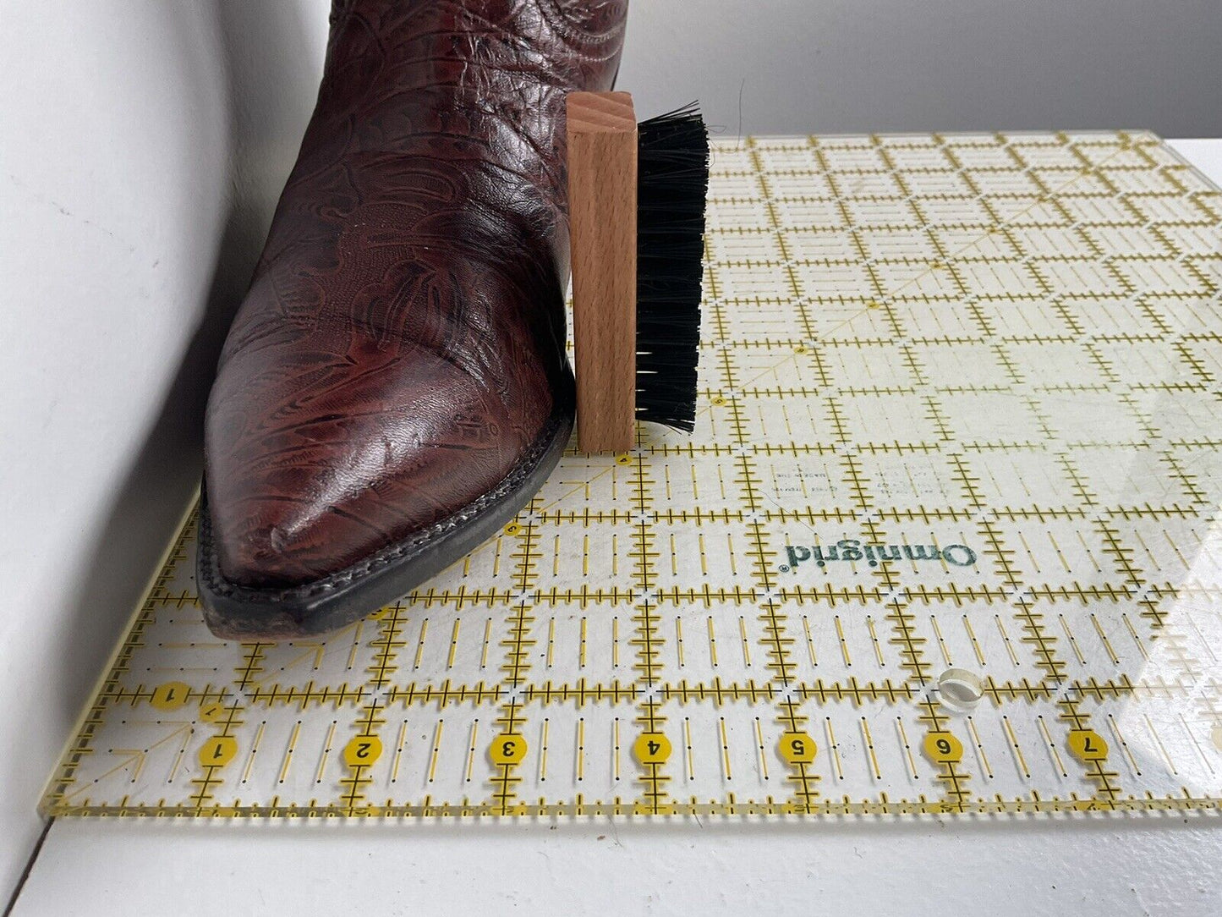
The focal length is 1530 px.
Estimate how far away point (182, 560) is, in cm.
36.6
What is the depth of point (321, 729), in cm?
32.7
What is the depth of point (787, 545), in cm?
36.9
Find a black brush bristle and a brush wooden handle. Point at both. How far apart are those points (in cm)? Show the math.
Black brush bristle: pixel (669, 263), depth ≈ 37.9 cm
Brush wooden handle: pixel (604, 266), depth ≈ 36.5 cm
Difference across the image ≈ 1.6 cm
Depth difference = 37.9 − 36.5 = 1.4 cm
Distance = √(difference across the image² + depth difference²) = √(1.6² + 1.4²) = 2.1 cm
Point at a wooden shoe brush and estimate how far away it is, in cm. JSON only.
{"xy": [636, 266], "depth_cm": 37.1}
